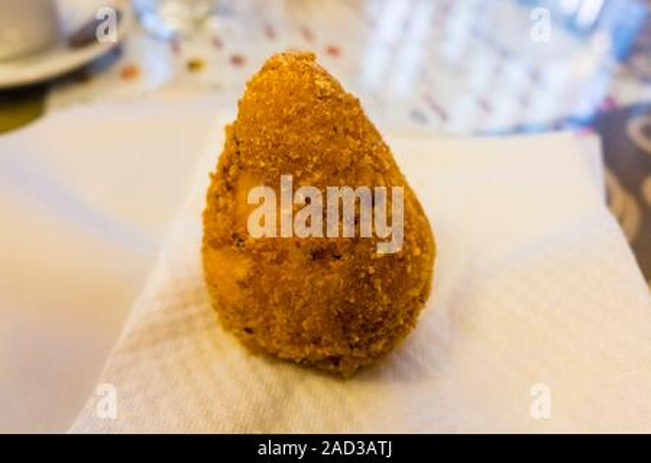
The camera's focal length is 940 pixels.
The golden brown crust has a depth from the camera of 28.4 cm.
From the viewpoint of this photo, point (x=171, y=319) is 31.0 cm away.
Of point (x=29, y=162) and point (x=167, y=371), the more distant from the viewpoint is point (x=29, y=162).
